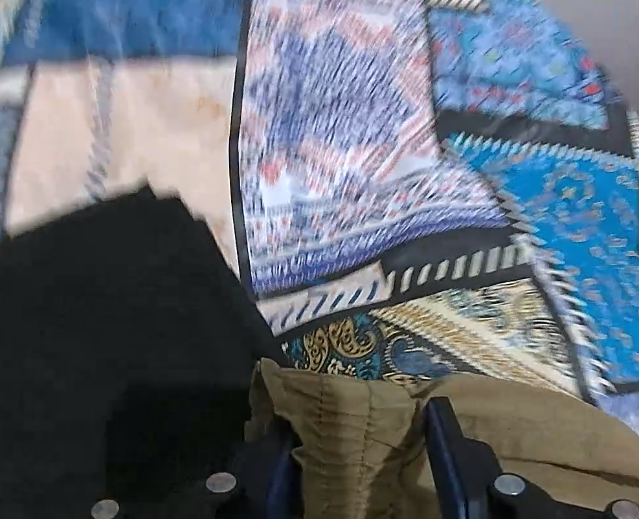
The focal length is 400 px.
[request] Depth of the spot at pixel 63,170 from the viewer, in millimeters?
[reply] Looks like 222 mm.
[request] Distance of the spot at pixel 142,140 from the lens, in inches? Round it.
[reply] Looks like 10 in.
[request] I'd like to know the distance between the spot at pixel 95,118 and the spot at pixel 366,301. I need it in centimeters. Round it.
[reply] approx 22 cm
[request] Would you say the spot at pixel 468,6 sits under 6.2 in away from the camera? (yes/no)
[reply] No.
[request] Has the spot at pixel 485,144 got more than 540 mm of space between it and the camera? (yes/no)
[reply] No.
